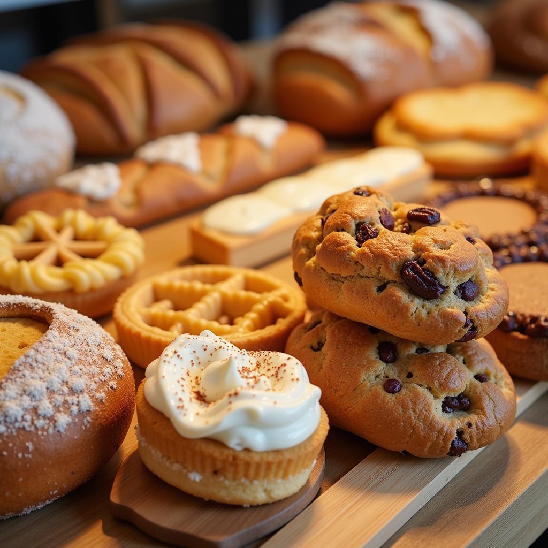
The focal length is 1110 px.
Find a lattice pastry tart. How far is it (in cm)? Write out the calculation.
Location: (207, 308)
Edges: (115, 316), (304, 303)
Size in pixels = sqrt((304 - 115)^2 + (316 - 303)^2) = 189 px
Real size ≈ 9.8 cm
Distance from the camera = focal length * real size / size in pixels = 1110 * 9.8 / 189 = 57.6 cm
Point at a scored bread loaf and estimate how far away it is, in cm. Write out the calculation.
Location: (183, 173)
Edges: (4, 217), (321, 138)
Size in pixels = sqrt((321 - 4)^2 + (217 - 138)^2) = 327 px
Real size ≈ 21.8 cm
Distance from the camera = focal length * real size / size in pixels = 1110 * 21.8 / 327 = 74.0 cm
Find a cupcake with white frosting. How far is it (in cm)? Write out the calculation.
Location: (228, 421)
Edges: (138, 390), (319, 451)
Size in pixels = sqrt((319 - 138)^2 + (451 - 390)^2) = 191 px
Real size ≈ 7.8 cm
Distance from the camera = focal length * real size / size in pixels = 1110 * 7.8 / 191 = 45.3 cm
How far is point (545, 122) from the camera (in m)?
0.81
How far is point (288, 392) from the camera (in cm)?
45.2
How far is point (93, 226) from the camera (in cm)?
63.4
